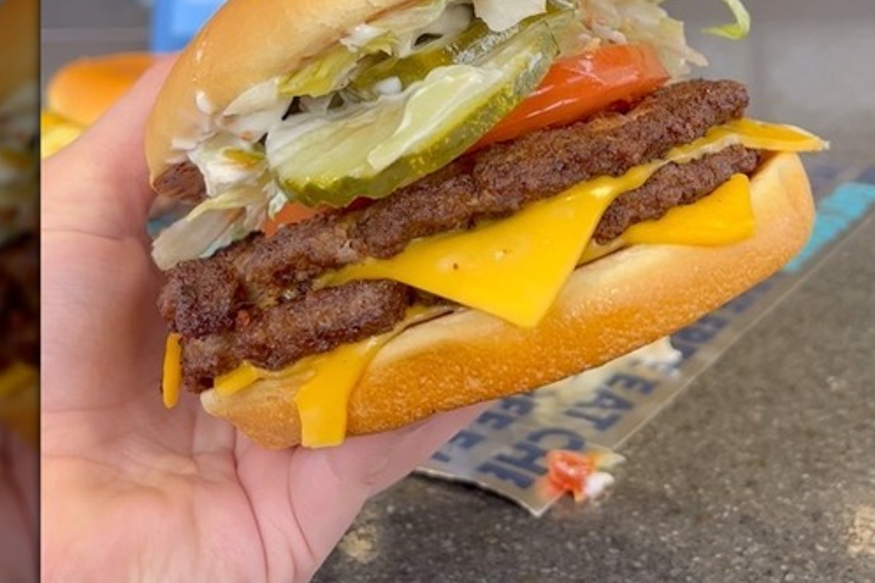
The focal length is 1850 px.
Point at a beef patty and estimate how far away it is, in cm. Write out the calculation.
Position in the image: (438, 202)
Edges: (174, 329), (744, 107)
Size in the image = √((744 − 174)² + (329 − 107)²) = 612 px
True size ≈ 10.4 cm
Distance from the camera = focal length × true size ÷ size in the image = 1850 × 10.4 ÷ 612 = 31.4 cm
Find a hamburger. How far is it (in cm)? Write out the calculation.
Position in the image: (457, 160)
Edges: (162, 302), (747, 23)
Size in the image = √((747 − 162)² + (302 − 23)²) = 648 px
True size ≈ 11.0 cm
Distance from the camera = focal length × true size ÷ size in the image = 1850 × 11.0 ÷ 648 = 31.4 cm
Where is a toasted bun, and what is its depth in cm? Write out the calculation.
Position in the image: (564, 332)
Edges: (253, 438), (812, 222)
Size in the image = √((812 − 253)² + (438 − 222)²) = 599 px
True size ≈ 10.2 cm
Distance from the camera = focal length × true size ÷ size in the image = 1850 × 10.2 ÷ 599 = 31.5 cm
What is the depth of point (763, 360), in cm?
34.4
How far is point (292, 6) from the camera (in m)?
0.304
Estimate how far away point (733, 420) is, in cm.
33.7
